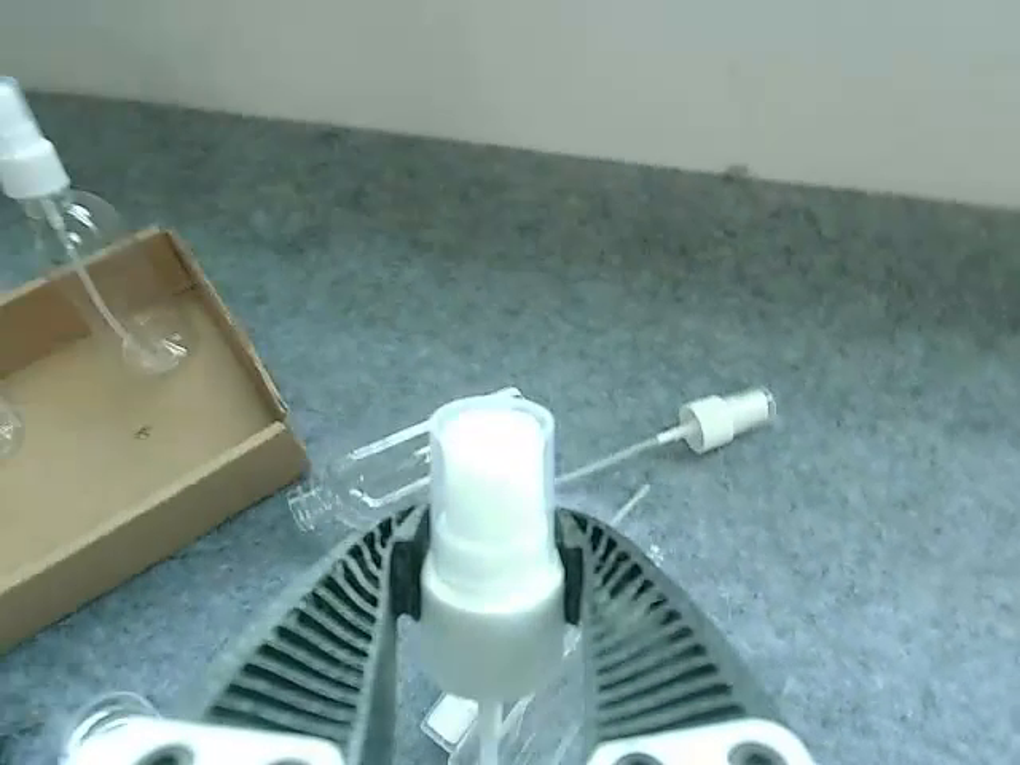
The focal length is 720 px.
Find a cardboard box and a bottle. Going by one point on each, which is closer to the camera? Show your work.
Cardboard box: at (133, 462), depth ≈ 34.3 cm
Bottle: at (75, 223), depth ≈ 30.2 cm
Compare the depths: 30.2 < 34.3
Closer: bottle
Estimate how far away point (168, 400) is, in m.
0.36
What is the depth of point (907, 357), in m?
0.36
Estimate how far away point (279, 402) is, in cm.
31.2
